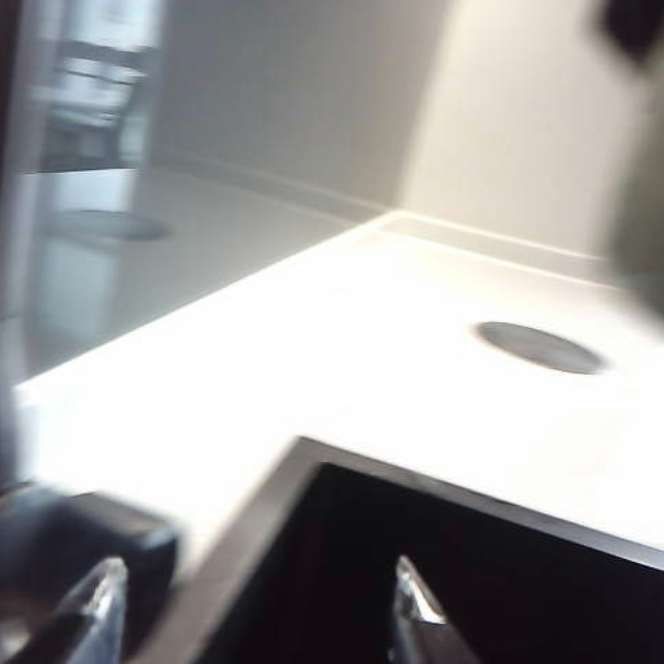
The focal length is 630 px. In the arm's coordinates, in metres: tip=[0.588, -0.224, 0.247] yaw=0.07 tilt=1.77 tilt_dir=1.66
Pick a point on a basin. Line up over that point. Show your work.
Basin: pixel (461, 583)
Spot straight below the gripper: below the image
Gap right in the image ≈ 0.122 m
Gap up in the image ≈ 0.258 m
Image right, in the arm's axes = (cos(yaw), sin(yaw)) = (cos(0.07), sin(0.07)) = (0.998, 0.070)
Image up, in the arm's axes = (-sin(yaw), cos(yaw)) = (-0.070, 0.998)
Move = gap right × image right + gap up × image up = 0.122 × (0.998, 0.070) + 0.258 × (-0.070, 0.998) = (0.104, 0.266) m
Goal = tip + move = (0.588, -0.224) + (0.104, 0.266) = (0.692, 0.042) m
Length of the move = √(0.104² + 0.266²) = 0.286 m
Already lined up (within 0.02 m)? 0.286 ≥ 0.02, so no
